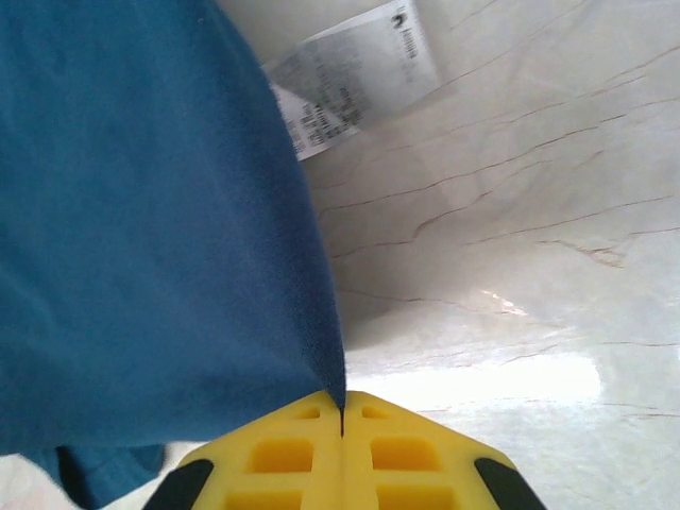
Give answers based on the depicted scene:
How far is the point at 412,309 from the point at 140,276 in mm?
130

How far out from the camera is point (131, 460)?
246mm

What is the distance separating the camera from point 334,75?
5.30 inches

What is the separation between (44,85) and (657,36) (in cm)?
22.9

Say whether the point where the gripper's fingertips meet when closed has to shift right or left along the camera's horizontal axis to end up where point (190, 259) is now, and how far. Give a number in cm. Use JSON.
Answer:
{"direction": "left", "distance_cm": 6.3}

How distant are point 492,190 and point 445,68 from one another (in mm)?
38

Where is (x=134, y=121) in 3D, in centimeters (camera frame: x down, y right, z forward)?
(-5.6, -8.3, 17.2)

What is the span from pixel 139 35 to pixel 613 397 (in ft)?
0.665

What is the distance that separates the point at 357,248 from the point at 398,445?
0.276 feet

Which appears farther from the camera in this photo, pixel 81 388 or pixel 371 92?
pixel 81 388

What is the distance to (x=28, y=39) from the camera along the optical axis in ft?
0.604

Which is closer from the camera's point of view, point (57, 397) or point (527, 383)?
point (527, 383)

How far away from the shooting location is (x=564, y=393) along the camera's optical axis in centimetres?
12.8

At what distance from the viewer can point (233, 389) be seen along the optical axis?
191 millimetres

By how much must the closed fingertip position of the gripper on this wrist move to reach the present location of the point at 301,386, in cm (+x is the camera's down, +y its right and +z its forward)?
(1.8, -1.5, 7.7)

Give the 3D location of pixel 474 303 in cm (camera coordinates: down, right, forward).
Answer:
(1.5, 4.5, 13.3)

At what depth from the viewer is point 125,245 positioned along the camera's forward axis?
195 mm

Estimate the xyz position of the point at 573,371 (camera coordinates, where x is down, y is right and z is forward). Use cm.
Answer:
(3.5, 7.2, 12.5)

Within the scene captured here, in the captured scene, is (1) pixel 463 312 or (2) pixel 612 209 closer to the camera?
(2) pixel 612 209

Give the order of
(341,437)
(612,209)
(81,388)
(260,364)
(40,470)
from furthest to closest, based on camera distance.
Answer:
(40,470), (81,388), (260,364), (612,209), (341,437)

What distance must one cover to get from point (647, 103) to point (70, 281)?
254 millimetres

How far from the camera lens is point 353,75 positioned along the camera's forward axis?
132mm

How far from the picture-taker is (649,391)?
117mm

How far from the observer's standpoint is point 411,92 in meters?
0.125

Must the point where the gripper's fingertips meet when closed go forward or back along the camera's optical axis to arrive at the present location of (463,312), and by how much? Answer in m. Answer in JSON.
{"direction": "forward", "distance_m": 0.043}

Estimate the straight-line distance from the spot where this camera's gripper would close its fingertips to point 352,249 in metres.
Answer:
0.067

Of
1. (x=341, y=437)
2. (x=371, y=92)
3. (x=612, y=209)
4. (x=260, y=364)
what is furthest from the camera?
(x=260, y=364)
